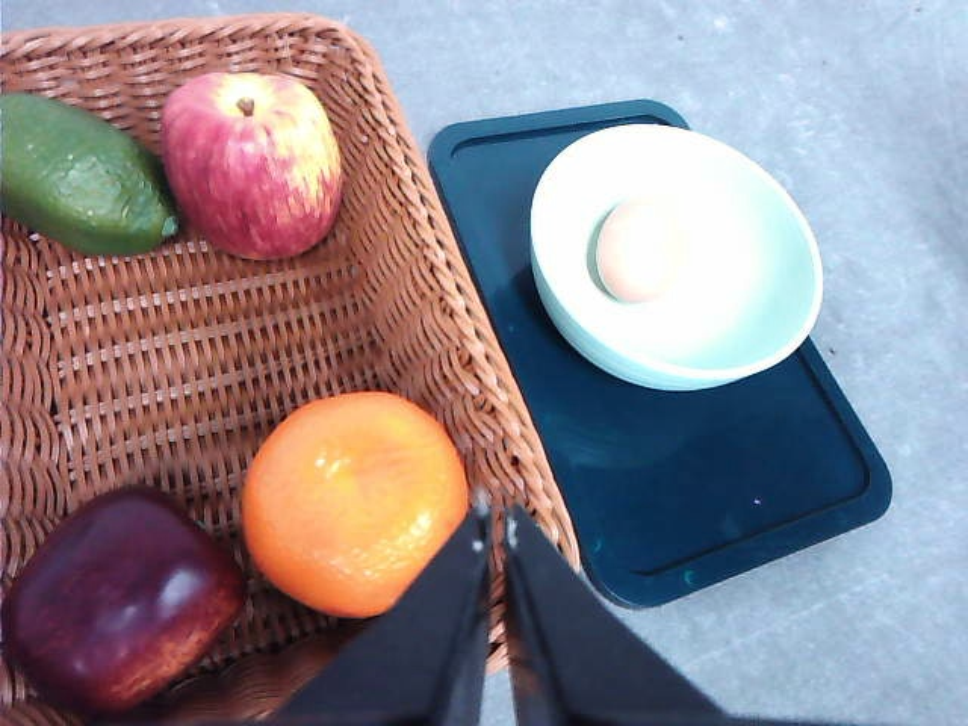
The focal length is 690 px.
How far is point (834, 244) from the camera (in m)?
0.42
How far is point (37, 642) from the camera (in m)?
0.19
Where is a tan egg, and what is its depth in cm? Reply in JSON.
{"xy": [639, 250], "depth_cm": 35.9}
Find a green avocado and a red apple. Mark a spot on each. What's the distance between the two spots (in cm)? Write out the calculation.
Green avocado: at (80, 180), depth ≈ 26.8 cm
Red apple: at (253, 165), depth ≈ 26.6 cm
Offset across the image ≈ 6.8 cm
Depth offset = 26.8 - 26.6 = 0.2 cm
Straight-line distance = √(offset across the image² + depth offset²) = √(6.8² + 0.2²) = 6.8 cm
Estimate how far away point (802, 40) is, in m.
0.50
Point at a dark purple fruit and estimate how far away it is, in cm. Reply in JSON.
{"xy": [120, 596], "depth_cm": 19.8}
